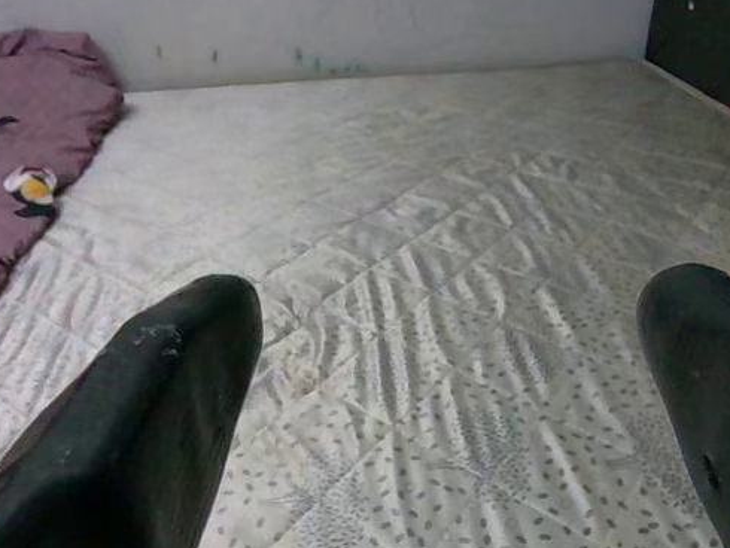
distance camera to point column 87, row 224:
0.88m.
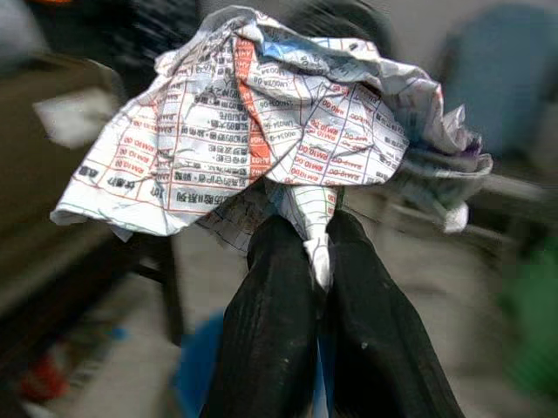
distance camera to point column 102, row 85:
0.48m.
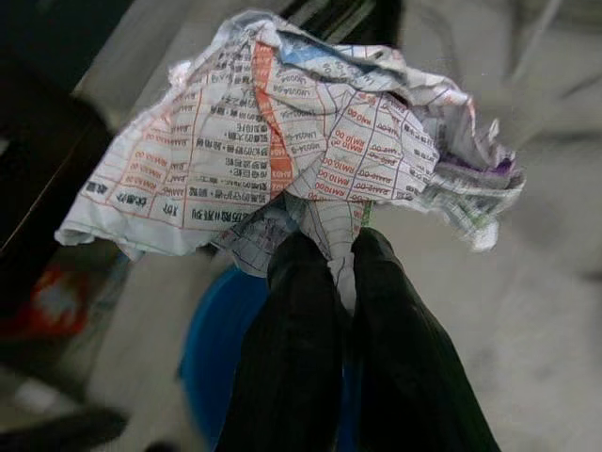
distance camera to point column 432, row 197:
0.10m.
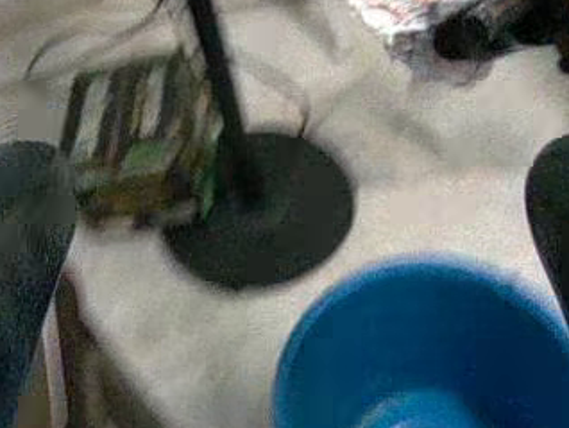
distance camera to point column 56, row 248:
0.10m.
